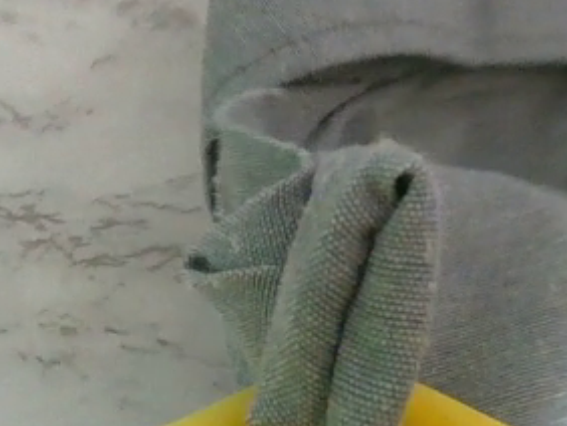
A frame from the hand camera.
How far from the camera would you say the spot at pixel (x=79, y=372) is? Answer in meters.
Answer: 0.165
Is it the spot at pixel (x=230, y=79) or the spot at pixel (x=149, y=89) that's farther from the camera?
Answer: spot at pixel (x=149, y=89)
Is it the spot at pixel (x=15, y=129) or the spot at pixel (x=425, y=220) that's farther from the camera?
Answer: spot at pixel (x=15, y=129)
